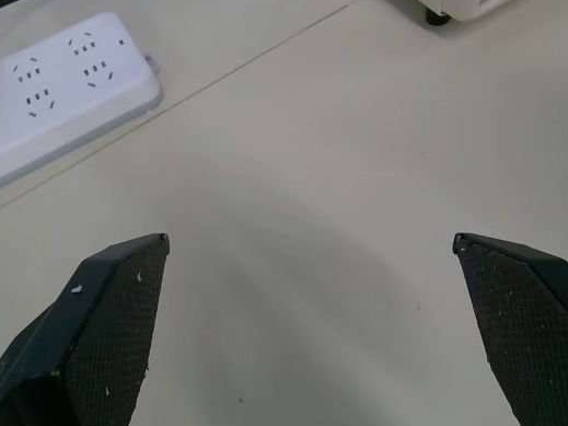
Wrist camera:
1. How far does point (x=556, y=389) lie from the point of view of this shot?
approx. 2.7 inches
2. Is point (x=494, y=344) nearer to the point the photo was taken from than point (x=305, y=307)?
yes
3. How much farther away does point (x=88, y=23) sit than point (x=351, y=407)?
approx. 5.2 inches
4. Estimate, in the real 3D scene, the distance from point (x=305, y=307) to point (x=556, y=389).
approx. 5.4 inches
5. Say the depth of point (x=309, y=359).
approx. 7.4 inches
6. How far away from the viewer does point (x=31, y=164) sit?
approx. 10.8 inches
